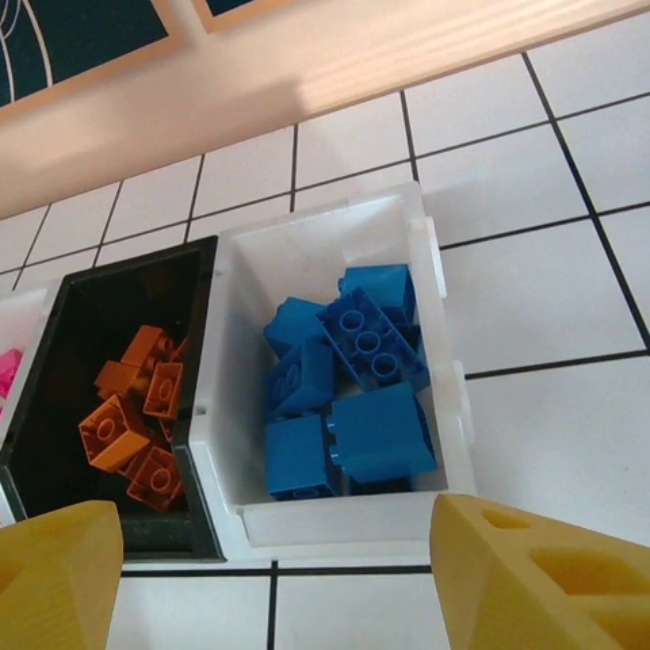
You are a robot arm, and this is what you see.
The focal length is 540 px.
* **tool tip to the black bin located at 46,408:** 10.3 inches
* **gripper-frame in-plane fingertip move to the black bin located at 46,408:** 5.2 inches to the left and 4.4 inches down
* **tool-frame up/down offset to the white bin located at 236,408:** 3.4 inches down
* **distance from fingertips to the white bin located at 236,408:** 7.2 inches
